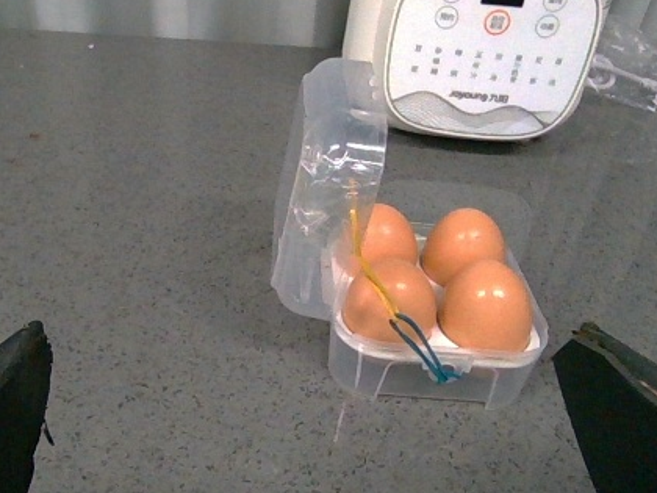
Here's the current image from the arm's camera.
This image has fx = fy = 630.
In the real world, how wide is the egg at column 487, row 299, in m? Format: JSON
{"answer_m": 0.038}
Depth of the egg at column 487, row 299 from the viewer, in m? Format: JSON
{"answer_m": 0.276}
